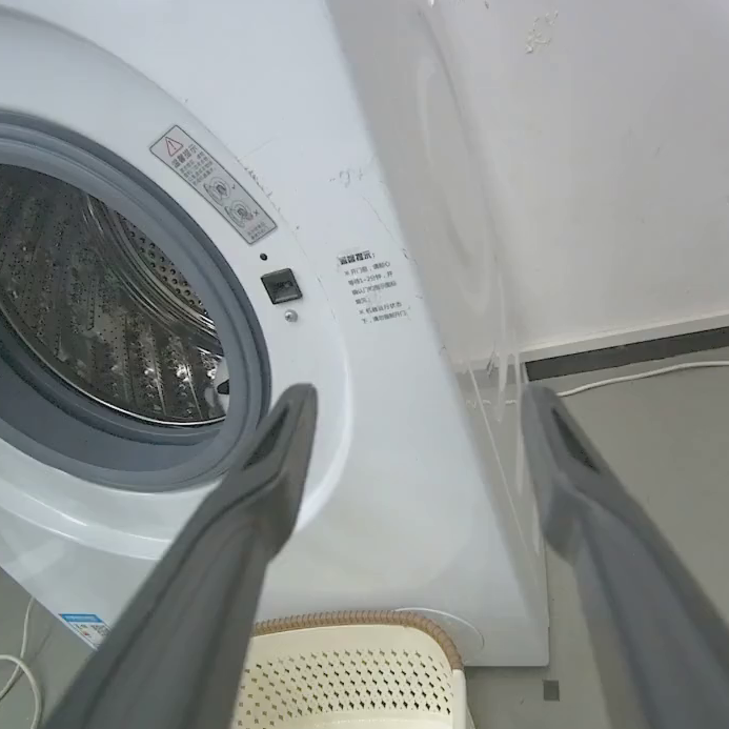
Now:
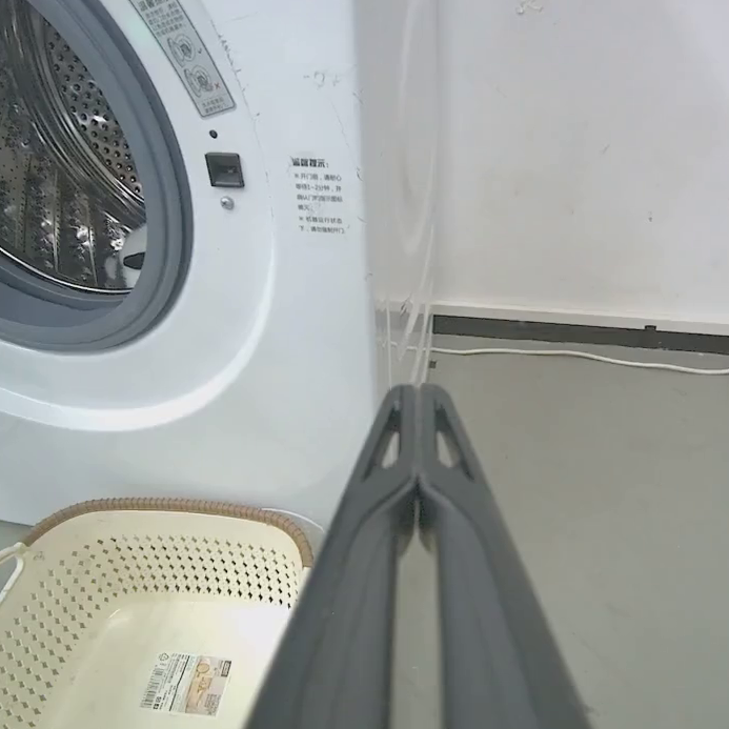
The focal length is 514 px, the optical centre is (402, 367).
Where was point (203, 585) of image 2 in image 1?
[355, 700]
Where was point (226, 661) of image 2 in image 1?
out of view
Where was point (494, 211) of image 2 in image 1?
[559, 245]
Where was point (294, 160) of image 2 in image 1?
[341, 259]
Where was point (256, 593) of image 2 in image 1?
[411, 702]
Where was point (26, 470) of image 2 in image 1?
hidden
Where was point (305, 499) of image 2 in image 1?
[437, 590]
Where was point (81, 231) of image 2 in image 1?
[180, 370]
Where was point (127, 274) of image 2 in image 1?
[222, 400]
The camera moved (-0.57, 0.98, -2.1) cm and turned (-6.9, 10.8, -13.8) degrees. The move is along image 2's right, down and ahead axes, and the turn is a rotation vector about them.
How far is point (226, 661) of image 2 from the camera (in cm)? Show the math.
In image 1: out of view, so can't triangulate
Depth by eye ~ 53.4 cm
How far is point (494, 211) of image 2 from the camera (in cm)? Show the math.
In image 1: (559, 245)
Lens distortion: small
With the camera's turn undone = (559, 245) rotated by (6.9, -10.8, 13.8) degrees = (493, 214)
Shift in y = 214 - 211 = 3 px, too small to triangulate
Depth by eye ~ 83.4 cm
